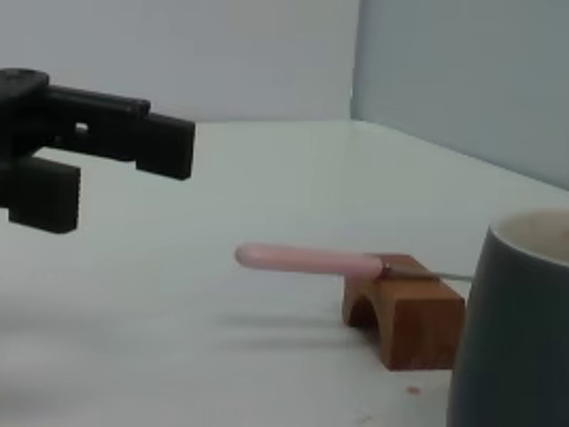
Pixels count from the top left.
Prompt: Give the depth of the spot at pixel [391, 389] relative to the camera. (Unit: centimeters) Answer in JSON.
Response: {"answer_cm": 48.3}

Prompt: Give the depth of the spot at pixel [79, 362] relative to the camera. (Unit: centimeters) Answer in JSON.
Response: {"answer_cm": 48.8}

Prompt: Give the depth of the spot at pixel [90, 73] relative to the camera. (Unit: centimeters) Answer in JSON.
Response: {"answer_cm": 92.7}

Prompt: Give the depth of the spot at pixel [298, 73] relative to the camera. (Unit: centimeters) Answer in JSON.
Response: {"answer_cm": 100.5}

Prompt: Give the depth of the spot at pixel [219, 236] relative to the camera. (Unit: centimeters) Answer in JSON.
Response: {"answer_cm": 66.7}

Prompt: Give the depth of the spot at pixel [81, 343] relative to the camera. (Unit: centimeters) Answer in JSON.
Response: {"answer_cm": 50.5}

